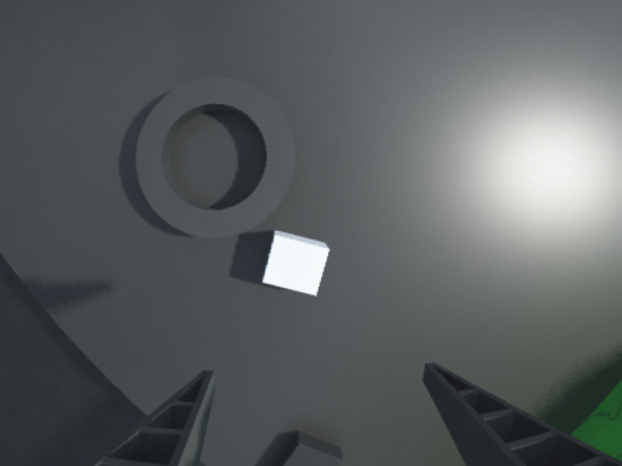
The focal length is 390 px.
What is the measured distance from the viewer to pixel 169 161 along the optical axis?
279 millimetres

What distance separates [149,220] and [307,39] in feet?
0.621

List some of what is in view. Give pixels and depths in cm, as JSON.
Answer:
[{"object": "block", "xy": [296, 262], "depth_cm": 26.9}]

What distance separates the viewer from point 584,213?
313mm

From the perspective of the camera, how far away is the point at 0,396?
1003 millimetres

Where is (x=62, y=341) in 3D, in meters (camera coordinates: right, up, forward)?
(-0.758, -0.339, 0.993)

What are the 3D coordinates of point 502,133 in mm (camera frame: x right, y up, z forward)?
(165, 84, 298)

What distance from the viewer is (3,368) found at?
3.250ft

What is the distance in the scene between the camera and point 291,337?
30.7cm

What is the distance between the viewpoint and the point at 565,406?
0.341m

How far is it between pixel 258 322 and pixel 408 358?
132 mm

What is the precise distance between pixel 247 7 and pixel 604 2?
1.247 ft

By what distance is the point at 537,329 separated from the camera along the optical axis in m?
0.324

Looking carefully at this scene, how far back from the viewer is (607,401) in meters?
0.442
